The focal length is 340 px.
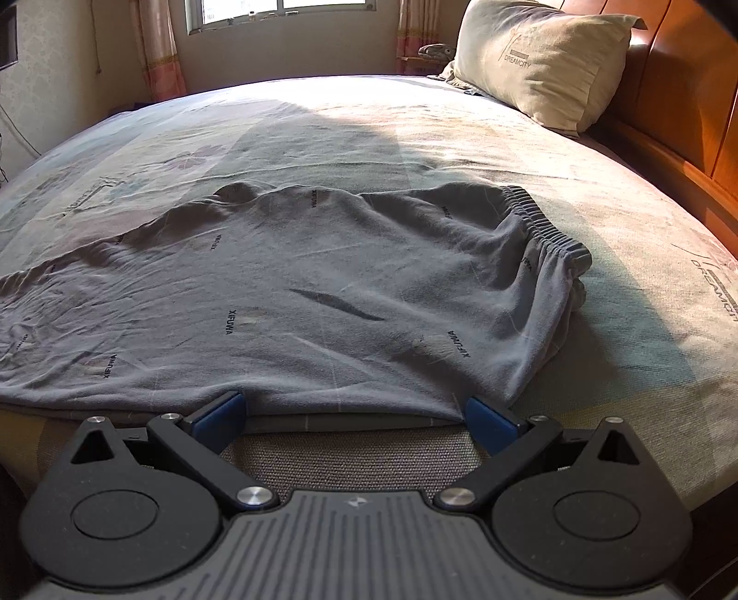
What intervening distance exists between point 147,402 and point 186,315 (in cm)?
6.5

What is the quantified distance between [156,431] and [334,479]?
0.264 feet

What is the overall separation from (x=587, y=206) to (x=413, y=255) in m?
0.237

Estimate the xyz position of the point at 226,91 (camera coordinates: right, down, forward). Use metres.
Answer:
(-0.507, -0.868, 1.044)

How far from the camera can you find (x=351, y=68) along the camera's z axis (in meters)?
1.988

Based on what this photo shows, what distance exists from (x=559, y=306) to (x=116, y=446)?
195 millimetres

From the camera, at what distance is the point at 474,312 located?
0.619 feet

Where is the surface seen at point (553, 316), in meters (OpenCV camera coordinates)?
(0.102, 0.000, 0.159)

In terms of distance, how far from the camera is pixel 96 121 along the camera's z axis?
1720mm

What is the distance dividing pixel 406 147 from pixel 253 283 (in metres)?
0.311

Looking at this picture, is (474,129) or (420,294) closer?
(420,294)

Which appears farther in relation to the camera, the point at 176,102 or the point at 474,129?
the point at 176,102

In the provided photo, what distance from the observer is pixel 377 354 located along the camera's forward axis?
6.76 inches

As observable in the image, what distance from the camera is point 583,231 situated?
0.259 m

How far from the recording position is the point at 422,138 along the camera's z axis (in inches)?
17.23

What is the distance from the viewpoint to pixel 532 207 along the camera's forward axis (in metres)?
0.219

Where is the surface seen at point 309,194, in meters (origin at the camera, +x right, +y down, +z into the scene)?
(-0.041, -0.104, 0.276)

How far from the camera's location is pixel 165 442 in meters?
0.070

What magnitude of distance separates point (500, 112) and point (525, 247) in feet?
2.097

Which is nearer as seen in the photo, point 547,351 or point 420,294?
point 547,351

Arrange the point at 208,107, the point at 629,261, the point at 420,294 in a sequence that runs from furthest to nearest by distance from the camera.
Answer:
the point at 208,107, the point at 629,261, the point at 420,294

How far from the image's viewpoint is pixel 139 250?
9.63 inches

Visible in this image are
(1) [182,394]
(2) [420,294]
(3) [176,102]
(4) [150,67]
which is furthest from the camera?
(4) [150,67]
